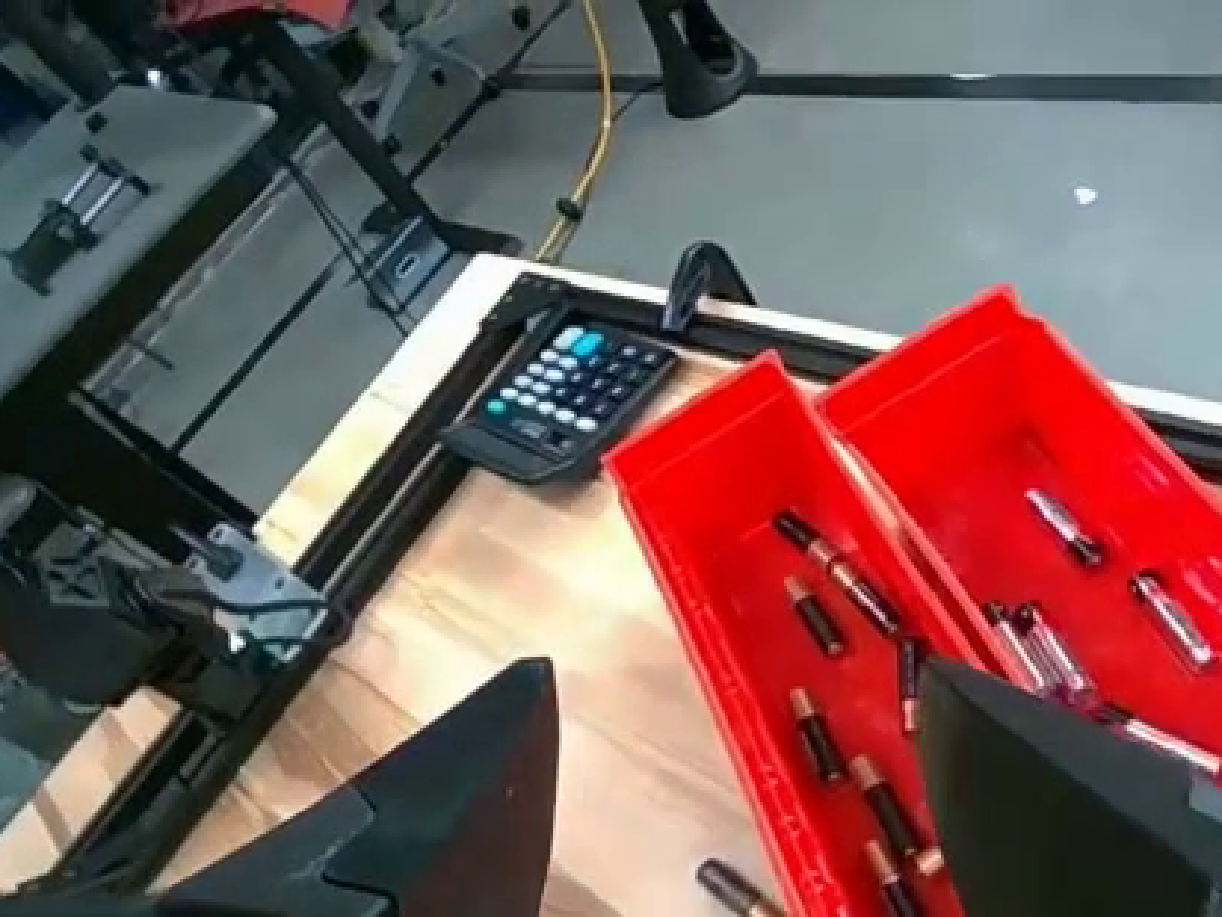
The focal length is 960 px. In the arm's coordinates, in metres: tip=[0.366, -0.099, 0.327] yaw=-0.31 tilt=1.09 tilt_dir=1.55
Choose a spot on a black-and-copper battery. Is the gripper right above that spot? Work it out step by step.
Black-and-copper battery: at (732, 888)
Where the gripper would land: below the image
Error right in the image: about -0.150 m
Error up in the image: about 0.089 m
Image right, in the arm's axes = (cos(yaw), sin(yaw)) = (cos(-0.31), sin(-0.31)) = (0.952, -0.305)
Image up, in the arm's axes = (-sin(yaw), cos(yaw)) = (0.305, 0.952)
Move = error right * image right + error up * image up = -0.150 * (0.952, -0.305) + 0.089 * (0.305, 0.952) = (-0.116, 0.130) m
Target = tip + move = (0.366, -0.099) + (-0.116, 0.130) = (0.250, 0.031) m
Distance to move = sqrt((-0.116)^2 + 0.130^2) = 0.174 m
Lined up (within 0.02 m)? 0.174 >= 0.02, so no
